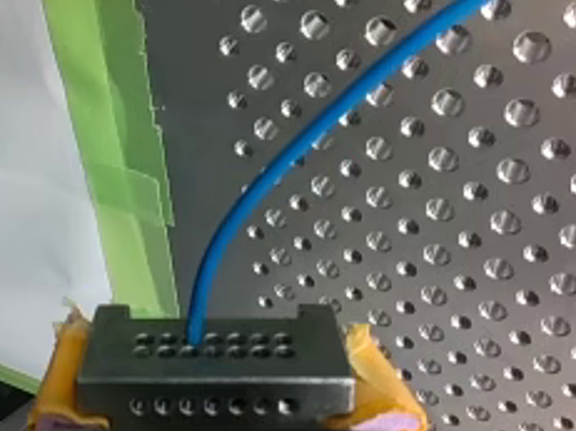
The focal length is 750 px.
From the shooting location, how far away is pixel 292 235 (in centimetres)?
28.8

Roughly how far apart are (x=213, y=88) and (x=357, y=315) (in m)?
0.108

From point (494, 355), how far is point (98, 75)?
18.0 cm

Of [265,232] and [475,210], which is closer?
[475,210]

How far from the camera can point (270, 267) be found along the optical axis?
30.6cm

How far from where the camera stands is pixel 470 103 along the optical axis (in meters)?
0.223

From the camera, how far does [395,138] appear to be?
0.792 feet

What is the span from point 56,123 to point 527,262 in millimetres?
190

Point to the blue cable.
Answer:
(365, 80)

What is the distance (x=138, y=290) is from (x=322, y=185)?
0.431ft

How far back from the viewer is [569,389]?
28.2 centimetres

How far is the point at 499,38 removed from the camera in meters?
0.208

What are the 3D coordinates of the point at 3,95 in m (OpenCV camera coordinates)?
(-0.123, -0.052, 0.316)

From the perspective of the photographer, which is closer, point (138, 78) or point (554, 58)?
point (554, 58)

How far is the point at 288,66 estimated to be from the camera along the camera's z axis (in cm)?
24.0

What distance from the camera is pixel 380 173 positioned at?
9.92 inches

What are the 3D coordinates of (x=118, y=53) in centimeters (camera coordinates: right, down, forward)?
(-6.1, -5.8, 26.6)

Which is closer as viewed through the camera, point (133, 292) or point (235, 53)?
point (235, 53)
